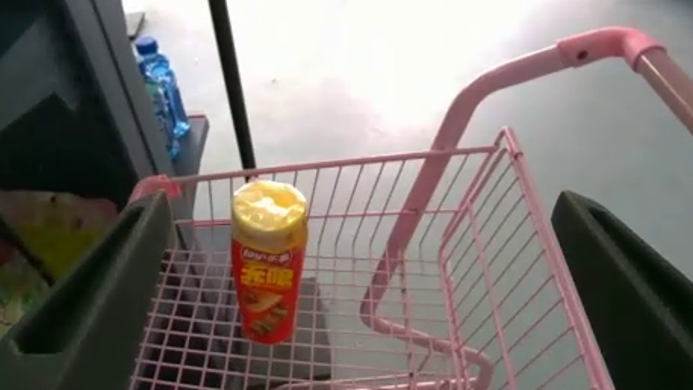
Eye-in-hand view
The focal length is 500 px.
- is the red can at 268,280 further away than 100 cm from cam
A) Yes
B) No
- B
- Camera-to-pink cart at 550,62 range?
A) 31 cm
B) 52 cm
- B
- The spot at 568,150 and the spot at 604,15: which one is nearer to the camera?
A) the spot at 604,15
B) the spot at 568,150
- B
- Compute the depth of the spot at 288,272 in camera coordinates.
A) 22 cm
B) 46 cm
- B
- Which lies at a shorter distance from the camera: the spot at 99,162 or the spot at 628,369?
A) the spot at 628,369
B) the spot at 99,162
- A
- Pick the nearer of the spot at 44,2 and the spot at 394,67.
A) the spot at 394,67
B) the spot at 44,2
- B
